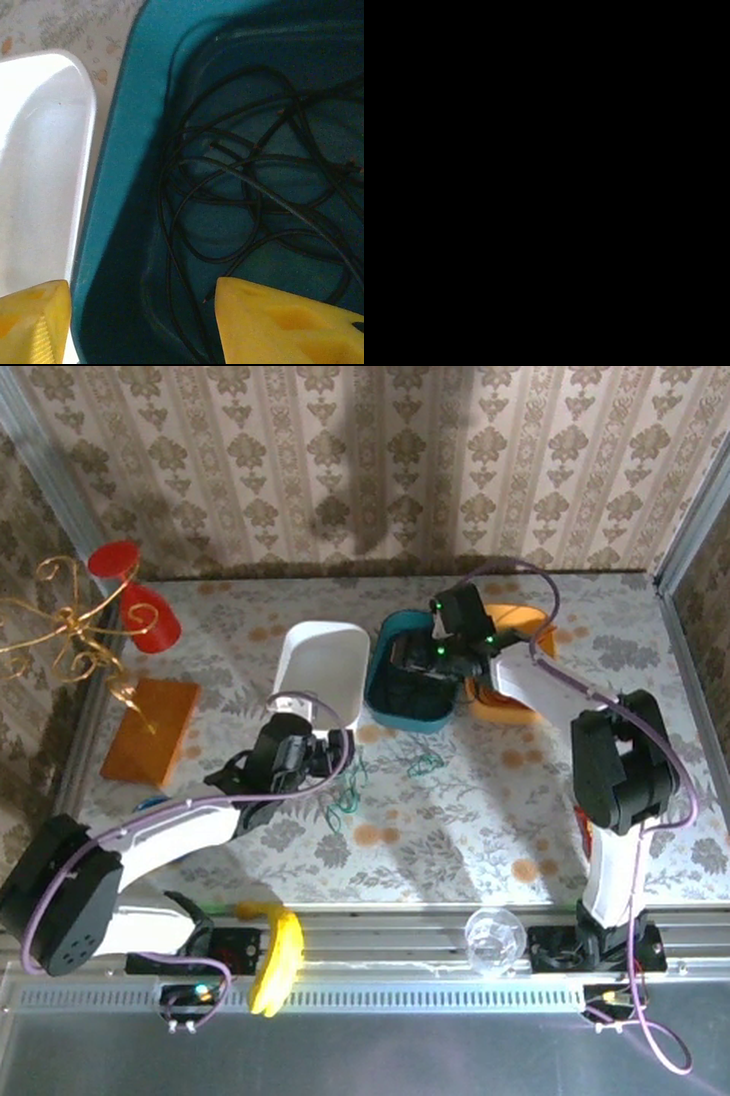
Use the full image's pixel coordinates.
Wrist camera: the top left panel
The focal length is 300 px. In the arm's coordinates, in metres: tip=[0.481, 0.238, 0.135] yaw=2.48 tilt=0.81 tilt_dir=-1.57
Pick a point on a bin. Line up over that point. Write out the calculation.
Bin: pixel (123, 190)
Going straight down, the gripper lands at: (236, 261)
Error right in the image ≈ -0.056 m
Error up in the image ≈ 0.045 m
Image right, in the arm's axes = (cos(yaw), sin(yaw)) = (cos(2.48), sin(2.48)) = (-0.789, 0.614)
Image up, in the arm's axes = (-sin(yaw), cos(yaw)) = (-0.614, -0.789)
Move = error right × image right + error up × image up = -0.056 × (-0.789, 0.614) + 0.045 × (-0.614, -0.789) = (0.017, -0.070) m
Target = tip + move = (0.481, 0.238) + (0.017, -0.070) = (0.498, 0.168) m
Length of the move = √(0.017² + (-0.070)²) = 0.072 m
Lined up already (within 0.02 m)? 0.072 ≥ 0.02, so no
